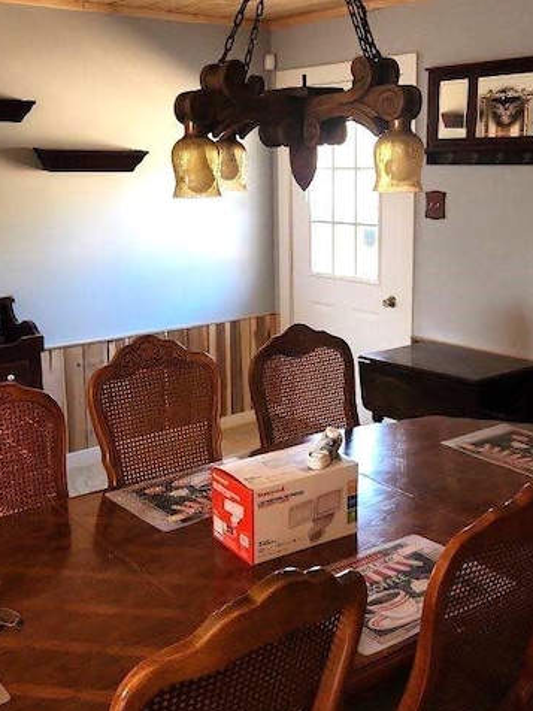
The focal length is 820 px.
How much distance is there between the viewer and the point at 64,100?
397cm

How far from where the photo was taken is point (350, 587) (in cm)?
119

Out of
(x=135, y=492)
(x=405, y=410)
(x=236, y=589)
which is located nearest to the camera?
(x=236, y=589)

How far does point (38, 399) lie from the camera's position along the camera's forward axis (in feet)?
7.35

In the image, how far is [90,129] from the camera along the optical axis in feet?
13.4

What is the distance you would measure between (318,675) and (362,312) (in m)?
3.36

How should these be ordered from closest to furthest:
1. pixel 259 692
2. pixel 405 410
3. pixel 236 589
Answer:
pixel 259 692
pixel 236 589
pixel 405 410

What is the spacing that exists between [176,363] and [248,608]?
1.60m

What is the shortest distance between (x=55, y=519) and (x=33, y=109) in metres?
2.50

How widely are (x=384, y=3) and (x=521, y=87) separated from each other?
937 mm

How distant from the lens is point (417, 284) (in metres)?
4.13

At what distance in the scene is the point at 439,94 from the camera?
382 cm

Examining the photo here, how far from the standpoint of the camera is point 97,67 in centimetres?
405

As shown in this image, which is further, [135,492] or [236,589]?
[135,492]

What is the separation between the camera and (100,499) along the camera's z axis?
217 cm

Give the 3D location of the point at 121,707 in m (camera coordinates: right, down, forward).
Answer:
(-0.17, 0.41, 0.99)

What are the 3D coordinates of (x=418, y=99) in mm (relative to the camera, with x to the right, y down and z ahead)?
(330, -555, 1744)

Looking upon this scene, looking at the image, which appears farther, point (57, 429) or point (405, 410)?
point (405, 410)

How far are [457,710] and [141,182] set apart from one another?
3345mm

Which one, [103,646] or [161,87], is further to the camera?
[161,87]

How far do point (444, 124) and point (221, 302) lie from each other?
1.64m

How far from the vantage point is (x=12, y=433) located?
7.27 ft

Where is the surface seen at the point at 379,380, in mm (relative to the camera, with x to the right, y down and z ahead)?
(535, 113, 3869)
